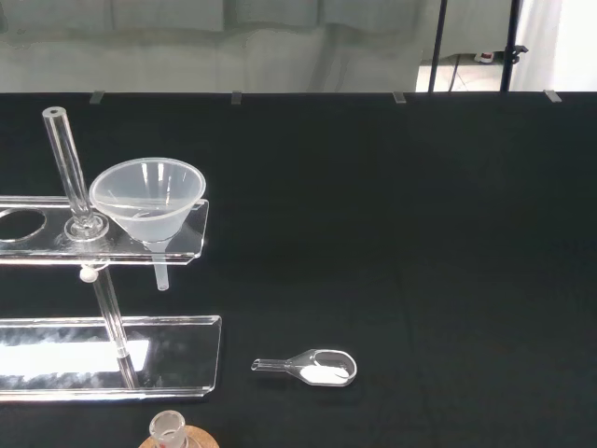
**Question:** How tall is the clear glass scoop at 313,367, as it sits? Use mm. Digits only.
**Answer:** 19

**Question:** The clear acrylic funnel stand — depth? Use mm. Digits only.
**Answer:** 598

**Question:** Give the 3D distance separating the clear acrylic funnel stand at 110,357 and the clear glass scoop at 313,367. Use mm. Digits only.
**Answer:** 212

